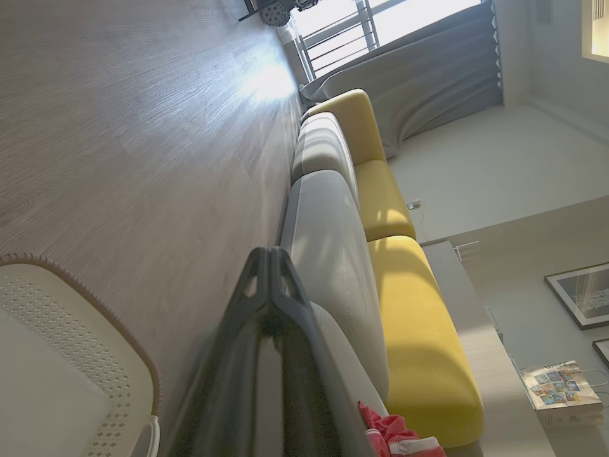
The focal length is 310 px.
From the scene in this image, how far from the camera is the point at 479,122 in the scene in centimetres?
354.3

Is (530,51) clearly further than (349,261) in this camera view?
Yes

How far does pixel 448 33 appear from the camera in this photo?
3213mm

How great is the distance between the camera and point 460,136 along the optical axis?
3.429m

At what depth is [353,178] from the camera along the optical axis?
2203 millimetres

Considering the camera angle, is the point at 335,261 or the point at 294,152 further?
the point at 294,152

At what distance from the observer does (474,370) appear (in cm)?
154.0

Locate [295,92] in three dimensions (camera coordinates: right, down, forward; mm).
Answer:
(-96, -1342, 3047)

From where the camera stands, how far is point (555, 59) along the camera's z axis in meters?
3.079

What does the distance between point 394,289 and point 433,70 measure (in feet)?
9.089

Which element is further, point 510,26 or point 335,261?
point 510,26

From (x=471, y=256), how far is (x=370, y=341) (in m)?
1.656

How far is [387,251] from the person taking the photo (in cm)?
192.4

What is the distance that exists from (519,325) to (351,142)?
6.150ft

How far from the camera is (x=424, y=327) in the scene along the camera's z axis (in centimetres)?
145.4

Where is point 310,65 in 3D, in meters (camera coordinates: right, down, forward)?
(0.063, -1.842, 3.463)

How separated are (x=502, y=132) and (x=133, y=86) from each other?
3.509 m
